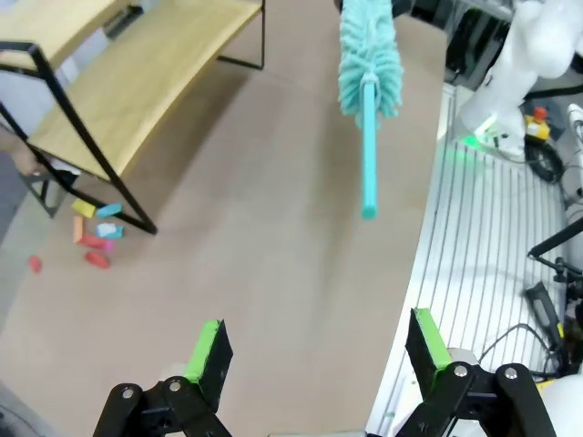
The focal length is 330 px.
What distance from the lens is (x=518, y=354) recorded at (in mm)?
583

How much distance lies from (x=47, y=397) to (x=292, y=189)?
1.766 feet

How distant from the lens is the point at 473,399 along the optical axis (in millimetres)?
83

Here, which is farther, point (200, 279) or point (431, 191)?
point (431, 191)

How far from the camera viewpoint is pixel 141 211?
422mm

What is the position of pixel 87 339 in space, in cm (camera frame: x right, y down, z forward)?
(-31.6, 17.4, 41.2)

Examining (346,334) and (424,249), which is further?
(424,249)

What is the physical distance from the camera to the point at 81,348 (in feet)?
1.33

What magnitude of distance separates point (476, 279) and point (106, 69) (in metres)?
0.82

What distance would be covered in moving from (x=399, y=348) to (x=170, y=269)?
1.429 ft

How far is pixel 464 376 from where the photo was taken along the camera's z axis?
0.09 m

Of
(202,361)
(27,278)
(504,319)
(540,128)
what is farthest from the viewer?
(540,128)

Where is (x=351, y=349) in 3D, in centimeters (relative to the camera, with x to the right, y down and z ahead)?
(7.9, 17.7, 44.5)

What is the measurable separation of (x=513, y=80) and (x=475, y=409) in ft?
2.67

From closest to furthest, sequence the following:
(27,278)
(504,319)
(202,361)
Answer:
(202,361), (27,278), (504,319)

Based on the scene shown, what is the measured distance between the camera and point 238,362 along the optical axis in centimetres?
42.6

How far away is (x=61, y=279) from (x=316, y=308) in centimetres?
41.5

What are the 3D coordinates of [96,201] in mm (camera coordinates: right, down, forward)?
(-345, -40, 501)

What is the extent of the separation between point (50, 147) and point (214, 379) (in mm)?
419

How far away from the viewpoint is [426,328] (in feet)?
0.39

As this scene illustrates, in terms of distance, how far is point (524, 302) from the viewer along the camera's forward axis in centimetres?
63.5

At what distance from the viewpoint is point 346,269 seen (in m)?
0.49

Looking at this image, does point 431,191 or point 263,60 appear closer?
point 263,60
